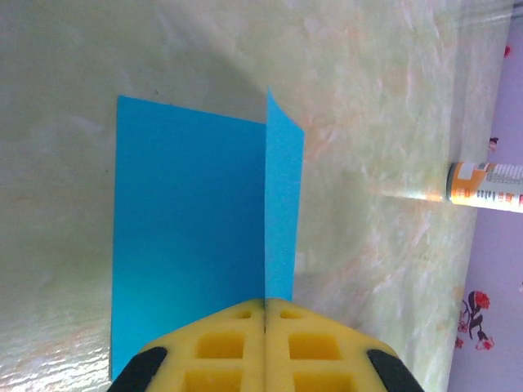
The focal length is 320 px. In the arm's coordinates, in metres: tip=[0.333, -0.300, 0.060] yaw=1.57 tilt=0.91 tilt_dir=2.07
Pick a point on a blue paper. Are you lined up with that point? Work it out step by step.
Blue paper: pixel (197, 202)
Going straight down, the gripper lands at: (178, 261)
Gap right in the picture: about 0.009 m
Gap up in the picture: about 0.023 m
Picture right, in the arm's axes = (cos(yaw), sin(yaw)) = (cos(1.57), sin(1.57)) = (0.001, 1.000)
Picture up, in the arm's axes = (-sin(yaw), cos(yaw)) = (-1.000, 0.001)
Move = gap right * picture right + gap up * picture up = 0.009 * (0.001, 1.000) + 0.023 * (-1.000, 0.001) = (-0.023, 0.009) m
Goal = tip + move = (0.333, -0.300) + (-0.023, 0.009) = (0.310, -0.291) m
Length of the move = sqrt((-0.023)^2 + 0.009^2) = 0.025 m
Lined up (within 0.02 m)? 0.025 >= 0.02, so no
